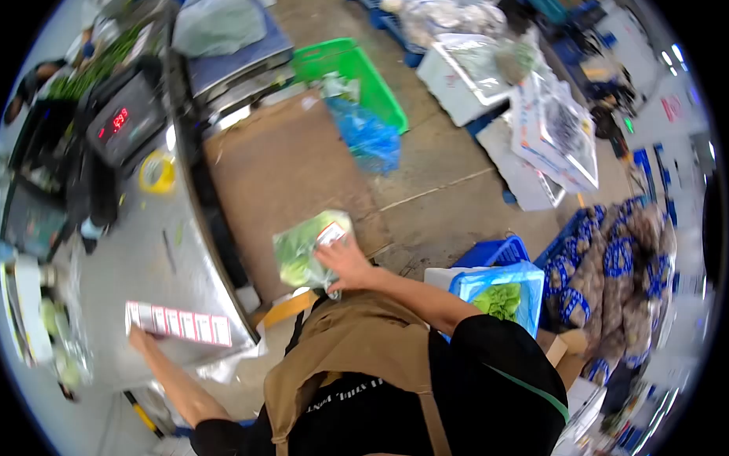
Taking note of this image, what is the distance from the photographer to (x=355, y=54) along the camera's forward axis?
1.075 m

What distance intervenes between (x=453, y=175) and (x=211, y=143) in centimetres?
133.2

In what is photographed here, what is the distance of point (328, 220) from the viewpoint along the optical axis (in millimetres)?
629

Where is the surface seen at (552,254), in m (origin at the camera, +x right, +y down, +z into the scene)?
(1.435, 0.195, 1.416)

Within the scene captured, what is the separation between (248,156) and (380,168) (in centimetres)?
59.1

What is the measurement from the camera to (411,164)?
4.614 ft

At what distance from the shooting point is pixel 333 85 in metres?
1.240

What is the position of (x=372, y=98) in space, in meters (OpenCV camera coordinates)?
(0.049, -0.705, 1.183)

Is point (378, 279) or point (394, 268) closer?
point (378, 279)

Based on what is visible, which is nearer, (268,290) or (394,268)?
(268,290)

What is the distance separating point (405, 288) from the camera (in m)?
0.453

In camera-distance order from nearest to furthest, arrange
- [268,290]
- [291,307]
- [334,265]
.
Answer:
[334,265] → [268,290] → [291,307]

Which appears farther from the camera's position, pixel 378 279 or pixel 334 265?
pixel 334 265

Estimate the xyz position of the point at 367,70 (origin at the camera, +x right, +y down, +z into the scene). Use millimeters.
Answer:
(23, -850, 1103)

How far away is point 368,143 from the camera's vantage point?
97.7 centimetres

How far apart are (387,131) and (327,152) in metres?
0.423

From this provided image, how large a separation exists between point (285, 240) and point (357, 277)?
0.224 metres

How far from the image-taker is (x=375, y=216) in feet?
2.409

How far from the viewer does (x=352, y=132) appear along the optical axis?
3.840 ft

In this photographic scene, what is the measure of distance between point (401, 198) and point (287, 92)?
86.5 cm

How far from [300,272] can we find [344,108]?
3.479ft

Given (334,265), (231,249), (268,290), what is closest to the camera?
(334,265)

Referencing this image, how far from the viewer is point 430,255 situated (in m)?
1.398
